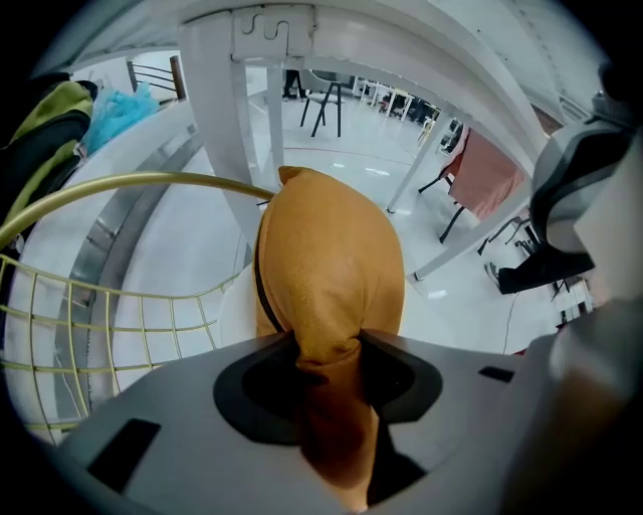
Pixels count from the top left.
Please tell me the depth of the orange fabric at pixel (328,267) as seen from the camera. Report lengths in cm. Answer: About 10.4 centimeters
Which has the lower depth value, the surface at (266,318) or the surface at (281,161)? Answer: The surface at (266,318)
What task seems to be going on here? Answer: The gripper seems to be handling a piece of cloth or clothing near a wire basket, perhaps moving laundry.
Can you tell how far the surface at (337,321) is from the camera? Report lengths in cm. Answer: About 9.3 centimeters
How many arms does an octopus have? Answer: An octopus has eight arms.
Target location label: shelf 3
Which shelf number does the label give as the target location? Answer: The label gives shelf 3.
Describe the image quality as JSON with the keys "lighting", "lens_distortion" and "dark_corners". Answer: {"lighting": "bright", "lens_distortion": "strong fisheye", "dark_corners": true}
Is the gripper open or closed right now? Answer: The gripper looks closed, with its dark fingertips pinching the material between them.
Compute the depth of the surface at (348,343) in camera coordinates. Report lengths in cm. Answer: About 8.8 centimeters
